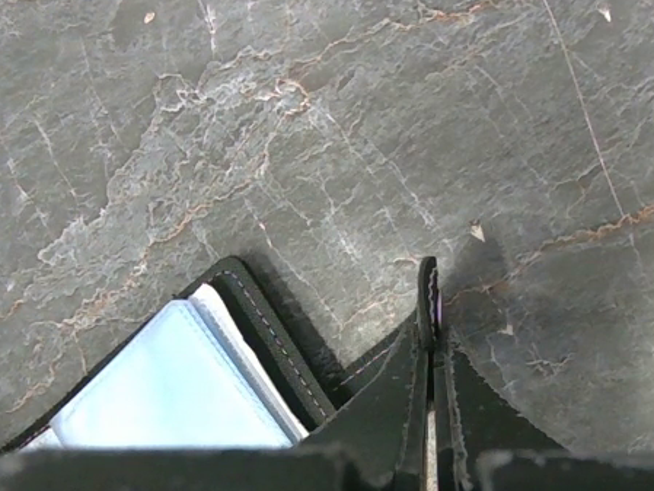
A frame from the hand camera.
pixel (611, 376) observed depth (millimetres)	134
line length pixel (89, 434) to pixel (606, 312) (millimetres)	141
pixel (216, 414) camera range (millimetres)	165
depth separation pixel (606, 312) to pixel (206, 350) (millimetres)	31
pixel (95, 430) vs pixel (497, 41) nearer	pixel (497, 41)
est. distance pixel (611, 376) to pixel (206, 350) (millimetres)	99
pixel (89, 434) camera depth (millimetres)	183
